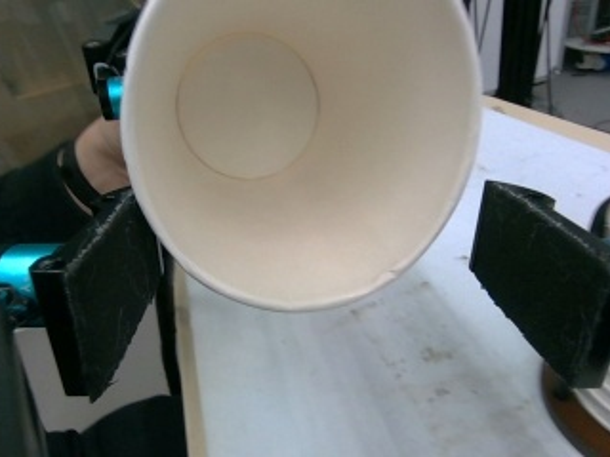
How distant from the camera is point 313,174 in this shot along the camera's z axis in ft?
0.487

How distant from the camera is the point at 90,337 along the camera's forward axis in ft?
0.240

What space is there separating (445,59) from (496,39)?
1.493 m

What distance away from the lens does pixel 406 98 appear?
4.24 inches

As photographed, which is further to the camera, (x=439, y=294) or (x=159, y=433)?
(x=159, y=433)

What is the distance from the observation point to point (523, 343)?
1.000 ft

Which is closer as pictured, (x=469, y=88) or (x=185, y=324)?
(x=469, y=88)

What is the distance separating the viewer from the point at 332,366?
31.7 centimetres

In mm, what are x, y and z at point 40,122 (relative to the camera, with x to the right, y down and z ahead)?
(-1401, -562, 2114)

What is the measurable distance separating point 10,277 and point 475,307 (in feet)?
1.089

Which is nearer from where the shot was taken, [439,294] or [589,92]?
[439,294]

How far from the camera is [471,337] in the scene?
316mm

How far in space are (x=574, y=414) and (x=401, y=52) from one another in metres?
0.247

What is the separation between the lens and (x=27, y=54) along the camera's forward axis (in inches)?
76.84

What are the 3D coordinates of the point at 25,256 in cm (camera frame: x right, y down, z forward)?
(-5.5, 0.5, 7.8)

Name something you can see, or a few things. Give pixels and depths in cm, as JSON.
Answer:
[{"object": "cup", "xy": [300, 143], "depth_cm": 15.5}]

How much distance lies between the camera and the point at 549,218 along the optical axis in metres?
0.084

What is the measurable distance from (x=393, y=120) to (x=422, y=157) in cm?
1.3
